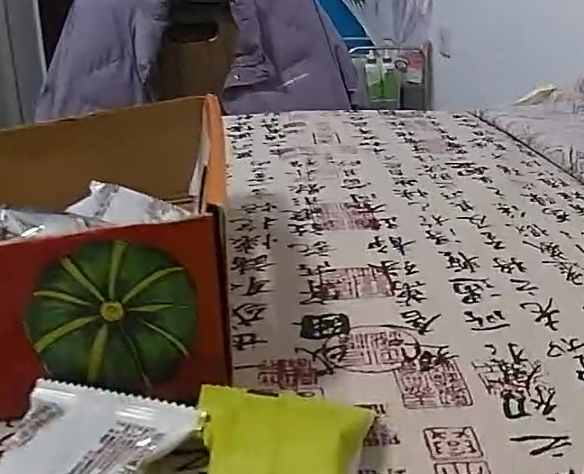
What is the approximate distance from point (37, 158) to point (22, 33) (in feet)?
14.282

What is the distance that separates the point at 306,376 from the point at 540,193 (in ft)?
0.913

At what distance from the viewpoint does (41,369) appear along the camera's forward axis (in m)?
0.218

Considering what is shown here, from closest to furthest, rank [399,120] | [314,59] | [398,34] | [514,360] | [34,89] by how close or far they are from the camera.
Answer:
[514,360], [399,120], [314,59], [398,34], [34,89]

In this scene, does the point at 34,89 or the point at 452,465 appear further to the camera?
the point at 34,89

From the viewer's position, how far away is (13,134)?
400mm

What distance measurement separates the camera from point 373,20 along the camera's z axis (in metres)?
2.766

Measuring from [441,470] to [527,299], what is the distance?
5.13 inches

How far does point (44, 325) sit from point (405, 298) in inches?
6.33

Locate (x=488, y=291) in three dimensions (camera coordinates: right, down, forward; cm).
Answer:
(9.3, 2.3, 30.8)

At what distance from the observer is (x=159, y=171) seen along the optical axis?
0.423 metres

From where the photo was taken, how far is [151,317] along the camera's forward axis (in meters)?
0.215

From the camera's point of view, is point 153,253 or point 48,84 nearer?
point 153,253

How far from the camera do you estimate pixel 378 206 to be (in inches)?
16.45

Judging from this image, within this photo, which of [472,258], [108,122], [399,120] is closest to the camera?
[472,258]

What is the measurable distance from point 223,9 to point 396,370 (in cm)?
106.1

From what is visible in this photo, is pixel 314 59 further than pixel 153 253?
Yes

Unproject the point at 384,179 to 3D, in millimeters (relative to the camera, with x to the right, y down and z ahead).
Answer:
(64, -42, 473)

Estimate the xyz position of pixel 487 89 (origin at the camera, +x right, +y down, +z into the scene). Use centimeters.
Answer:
(47.1, -38.1, 158.8)

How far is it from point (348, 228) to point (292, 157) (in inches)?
6.40

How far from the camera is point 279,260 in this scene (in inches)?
13.56

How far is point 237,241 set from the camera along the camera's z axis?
37.5 centimetres

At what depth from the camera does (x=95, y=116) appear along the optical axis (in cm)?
40.4
